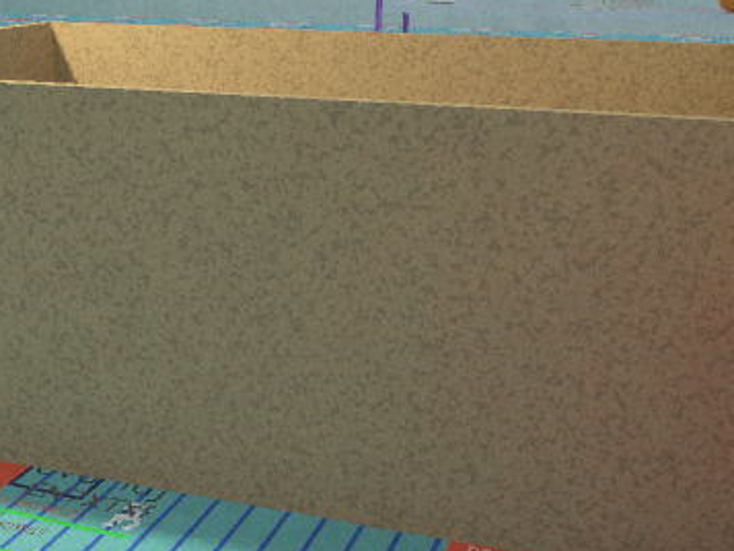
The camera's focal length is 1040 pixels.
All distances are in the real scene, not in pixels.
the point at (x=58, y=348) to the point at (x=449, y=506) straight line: 9.0 inches
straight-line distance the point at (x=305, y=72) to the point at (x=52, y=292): 15.7 inches
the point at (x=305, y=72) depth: 35.2 inches
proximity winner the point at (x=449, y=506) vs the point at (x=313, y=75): The point at (x=449, y=506)
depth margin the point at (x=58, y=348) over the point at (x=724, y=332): 3.5 inches
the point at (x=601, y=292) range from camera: 19.1 inches
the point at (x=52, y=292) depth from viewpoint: 21.9 inches
